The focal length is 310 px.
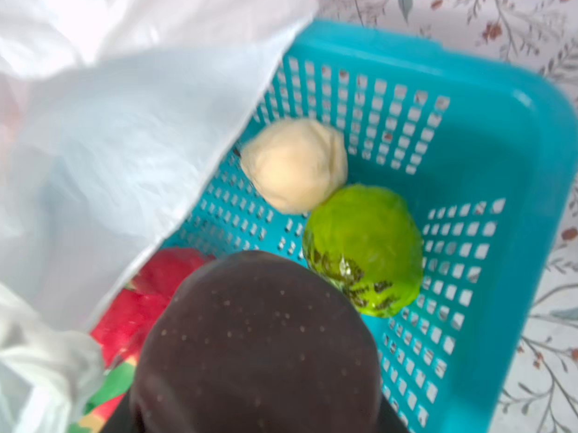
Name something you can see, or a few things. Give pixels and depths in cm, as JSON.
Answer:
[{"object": "cream ball", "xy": [293, 165], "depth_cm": 20.4}, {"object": "dark round fruit", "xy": [255, 343], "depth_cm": 7.1}, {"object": "teal basket", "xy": [510, 161], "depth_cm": 15.5}]

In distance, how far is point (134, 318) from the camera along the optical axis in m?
0.182

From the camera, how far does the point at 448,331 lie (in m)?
0.163

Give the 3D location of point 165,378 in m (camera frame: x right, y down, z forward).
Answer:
(-0.027, 0.032, 0.066)

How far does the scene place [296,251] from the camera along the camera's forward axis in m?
0.259

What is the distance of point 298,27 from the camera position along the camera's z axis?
0.156 metres

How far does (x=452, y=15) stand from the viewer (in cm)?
26.3

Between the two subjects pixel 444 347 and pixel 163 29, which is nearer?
pixel 163 29

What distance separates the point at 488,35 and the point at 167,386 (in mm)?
312

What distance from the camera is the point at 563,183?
13.7 cm

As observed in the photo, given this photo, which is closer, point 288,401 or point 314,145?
point 288,401

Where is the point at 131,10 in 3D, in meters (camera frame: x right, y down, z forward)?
(-0.050, -0.061, 0.089)

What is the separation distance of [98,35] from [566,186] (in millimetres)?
179

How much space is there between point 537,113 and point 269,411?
0.154 meters

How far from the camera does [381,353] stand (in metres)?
0.230

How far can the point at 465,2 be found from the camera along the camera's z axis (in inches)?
10.30

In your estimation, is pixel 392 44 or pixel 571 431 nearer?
pixel 392 44

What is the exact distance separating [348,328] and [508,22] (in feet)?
0.945
